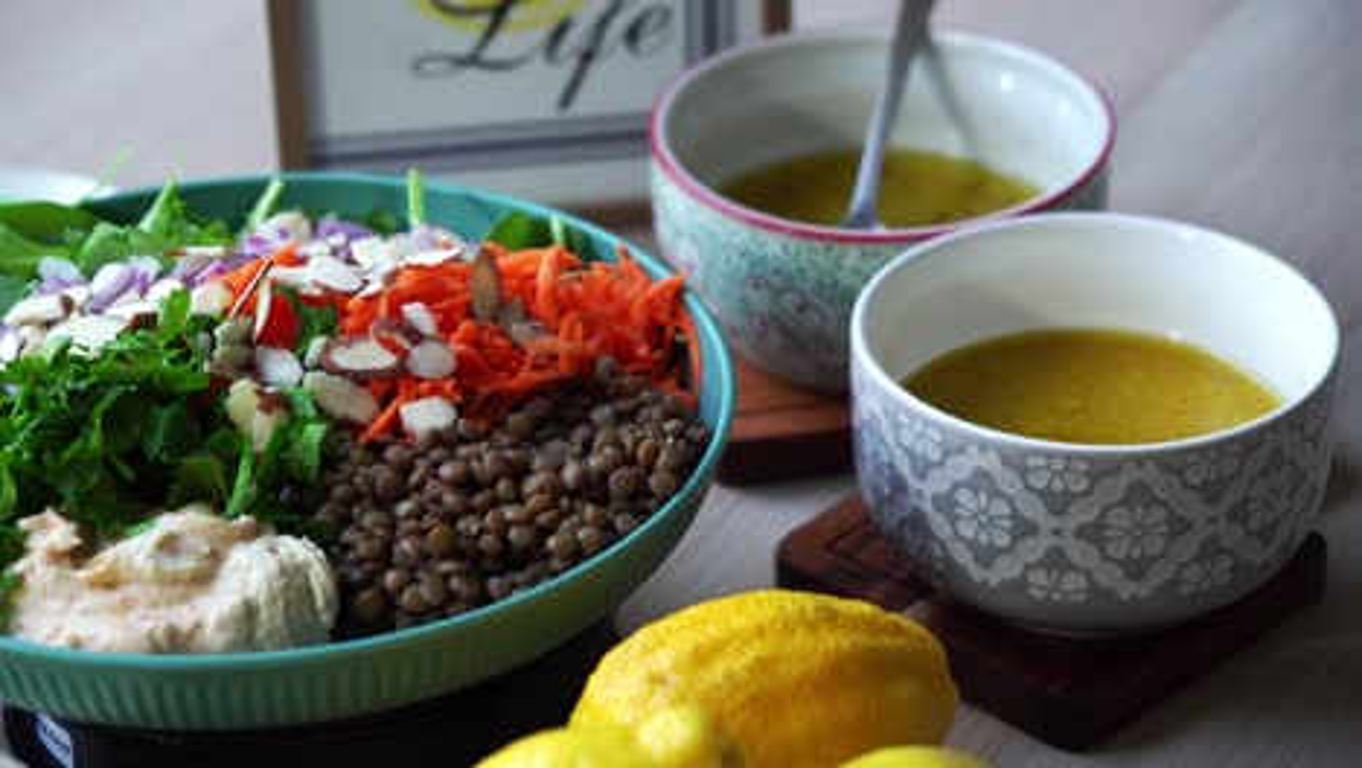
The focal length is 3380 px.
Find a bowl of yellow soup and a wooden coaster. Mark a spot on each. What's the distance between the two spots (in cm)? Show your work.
Bowl of yellow soup: pixel (1095, 417), depth ≈ 78.4 cm
Wooden coaster: pixel (1040, 664), depth ≈ 76.2 cm
Gap across the image ≈ 5.8 cm
Depth gap = 78.4 − 76.2 = 2.2 cm
Straight-line distance = √(gap across the image² + depth gap²) = √(5.8² + 2.2²) = 6.2 cm
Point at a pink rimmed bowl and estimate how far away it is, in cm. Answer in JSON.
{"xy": [830, 112], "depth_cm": 94.1}
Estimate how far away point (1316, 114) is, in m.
1.006
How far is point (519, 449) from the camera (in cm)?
76.2
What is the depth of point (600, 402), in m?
0.787
